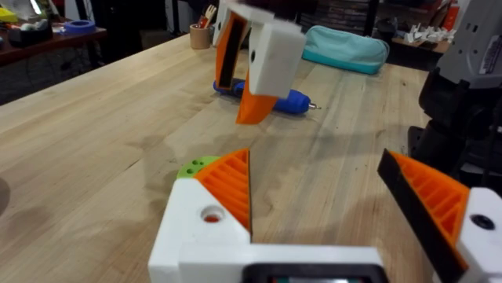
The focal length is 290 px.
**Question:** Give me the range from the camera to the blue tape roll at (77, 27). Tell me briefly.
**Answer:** Somewhere near 1.442 metres.

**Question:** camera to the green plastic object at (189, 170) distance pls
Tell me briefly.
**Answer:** The green plastic object at (189, 170) sits about 0.390 metres away.

